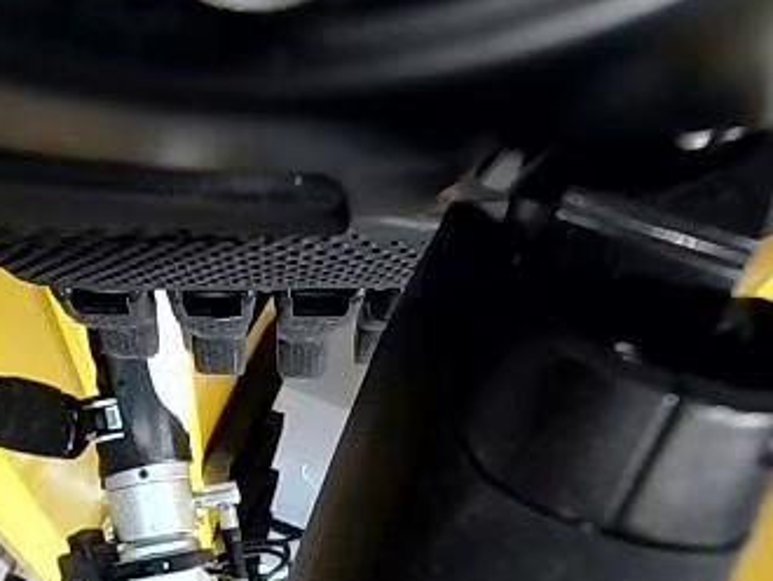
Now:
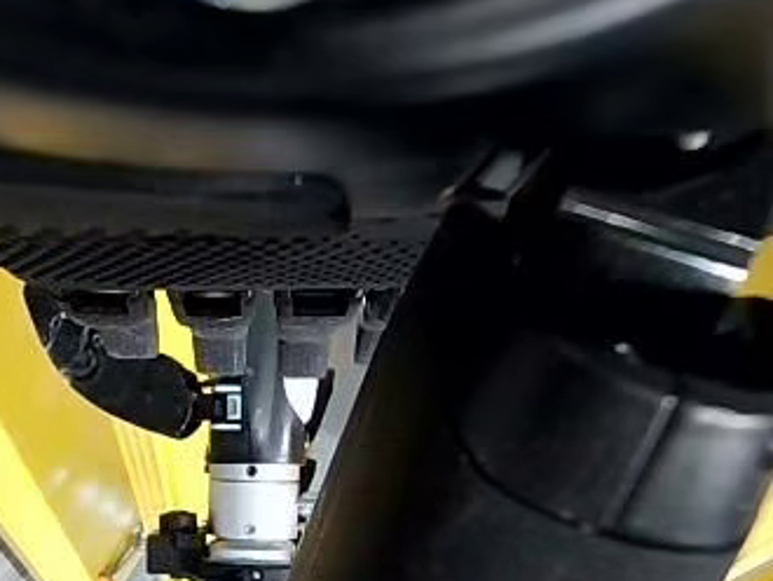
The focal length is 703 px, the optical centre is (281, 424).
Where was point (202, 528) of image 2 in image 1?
moved
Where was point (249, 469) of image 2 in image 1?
moved
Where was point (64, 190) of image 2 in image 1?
on the gripper
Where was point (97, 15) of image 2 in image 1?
on the gripper
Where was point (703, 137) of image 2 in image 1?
on the gripper
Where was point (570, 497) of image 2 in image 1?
on the gripper
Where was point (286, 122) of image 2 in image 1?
on the gripper
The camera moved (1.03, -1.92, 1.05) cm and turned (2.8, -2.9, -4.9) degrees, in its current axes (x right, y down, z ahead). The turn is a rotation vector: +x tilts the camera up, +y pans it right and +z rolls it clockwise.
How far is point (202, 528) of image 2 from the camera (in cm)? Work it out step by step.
Match in image 1: it moved, so can't triangulate
Depth ~ 36.7 cm
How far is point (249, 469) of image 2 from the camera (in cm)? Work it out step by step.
Match in image 1: it moved, so can't triangulate
Depth ~ 34.0 cm
